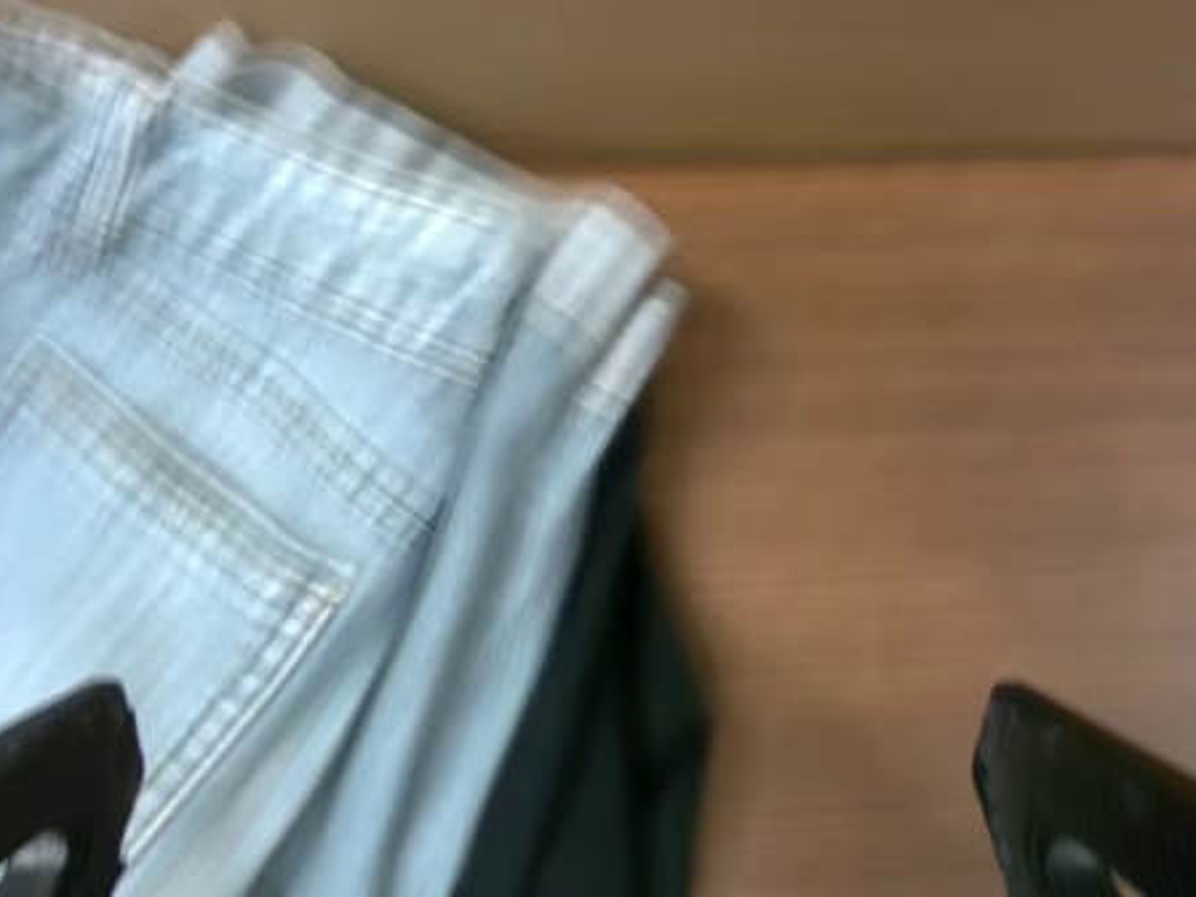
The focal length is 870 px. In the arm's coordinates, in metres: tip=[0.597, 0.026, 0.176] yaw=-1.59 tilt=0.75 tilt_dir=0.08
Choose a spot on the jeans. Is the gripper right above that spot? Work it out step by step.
Jeans: at (180, 380)
Spot straight below the gripper: (606, 698)
Gap right in the picture ≈ -0.116 m
Gap up in the picture ≈ 0.082 m
Picture right, in the arm's axes = (cos(yaw), sin(yaw)) = (cos(-1.59), sin(-1.59)) = (-0.019, -1.000)
Picture up, in the arm's axes = (-sin(yaw), cos(yaw)) = (1.000, -0.019)
Move = gap right × picture right + gap up × picture up = -0.116 × (-0.019, -1.000) + 0.082 × (1.000, -0.019) = (0.084, 0.114) m
Target = tip + move = (0.597, 0.026) + (0.084, 0.114) = (0.681, 0.140) m
Distance to move = √(0.084² + 0.114²) = 0.142 m
Lined up (within 0.02 m)? 0.142 ≥ 0.02, so no
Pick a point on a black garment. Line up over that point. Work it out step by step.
Black garment: at (583, 831)
Spot straight below the gripper: (606, 698)
Gap right in the picture ≈ -0.005 m
Gap up in the picture ≈ -0.034 m
Picture right, in the arm's axes = (cos(yaw), sin(yaw)) = (cos(-1.59), sin(-1.59)) = (-0.019, -1.000)
Picture up, in the arm's axes = (-sin(yaw), cos(yaw)) = (1.000, -0.019)
Move = gap right × picture right + gap up × picture up = -0.005 × (-0.019, -1.000) + (-0.034) × (1.000, -0.019) = (-0.034, 0.006) m
Target = tip + move = (0.597, 0.026) + (-0.034, 0.006) = (0.563, 0.032) m
Distance to move = √((-0.034)² + 0.006²) = 0.035 m
Lined up before moving (within 0.02 m)? 0.035 ≥ 0.02, so no
